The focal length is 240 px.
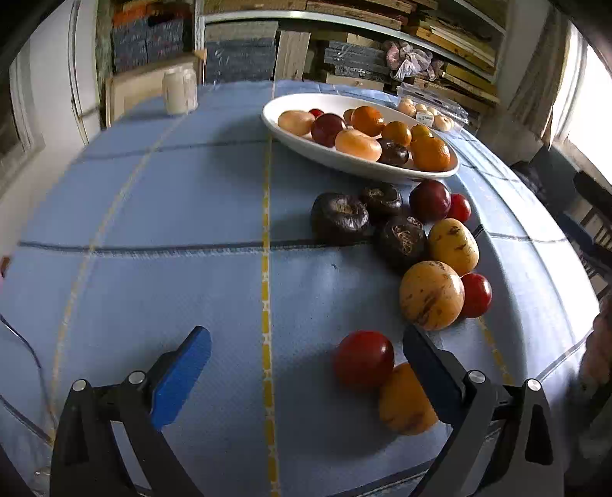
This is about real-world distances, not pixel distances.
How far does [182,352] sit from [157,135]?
344 mm

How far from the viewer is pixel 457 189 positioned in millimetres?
260

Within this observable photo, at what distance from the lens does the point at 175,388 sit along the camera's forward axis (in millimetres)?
67

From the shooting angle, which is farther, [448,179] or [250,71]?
[250,71]

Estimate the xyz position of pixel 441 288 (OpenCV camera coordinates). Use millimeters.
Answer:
(77, 22, 118)

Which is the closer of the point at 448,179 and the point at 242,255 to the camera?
the point at 242,255

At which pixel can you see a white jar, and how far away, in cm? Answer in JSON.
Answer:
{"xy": [178, 92], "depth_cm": 30.9}

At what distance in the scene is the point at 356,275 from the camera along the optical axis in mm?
160

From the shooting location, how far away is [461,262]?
0.144m

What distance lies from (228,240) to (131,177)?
169mm

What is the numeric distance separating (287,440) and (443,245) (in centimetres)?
15.7

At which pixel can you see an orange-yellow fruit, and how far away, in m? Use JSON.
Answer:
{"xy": [404, 403], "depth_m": 0.086}

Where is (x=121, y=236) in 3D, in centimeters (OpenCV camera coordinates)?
(-15.7, -1.3, 15.8)

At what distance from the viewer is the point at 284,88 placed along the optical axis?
0.481 m

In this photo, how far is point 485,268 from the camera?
0.175 meters

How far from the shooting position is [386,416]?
89 millimetres

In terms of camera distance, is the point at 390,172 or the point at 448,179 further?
the point at 448,179

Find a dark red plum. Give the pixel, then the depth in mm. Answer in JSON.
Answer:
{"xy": [430, 199], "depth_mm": 185}

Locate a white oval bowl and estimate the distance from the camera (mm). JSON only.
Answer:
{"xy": [324, 155], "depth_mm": 197}

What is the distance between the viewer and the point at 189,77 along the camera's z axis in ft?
0.986
